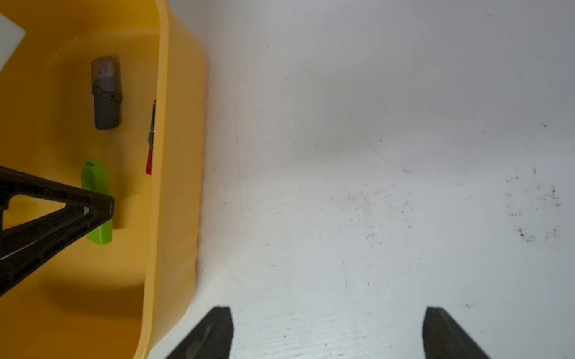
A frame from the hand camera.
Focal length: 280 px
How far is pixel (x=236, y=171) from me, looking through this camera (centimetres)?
22.2 cm.
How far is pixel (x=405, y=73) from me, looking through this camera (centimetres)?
19.6 cm.
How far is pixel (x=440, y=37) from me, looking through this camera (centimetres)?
19.1 cm.
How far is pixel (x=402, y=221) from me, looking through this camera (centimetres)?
19.6 cm.
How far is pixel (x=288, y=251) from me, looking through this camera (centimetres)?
21.3 cm.
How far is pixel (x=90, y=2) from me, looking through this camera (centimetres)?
21.4 cm.
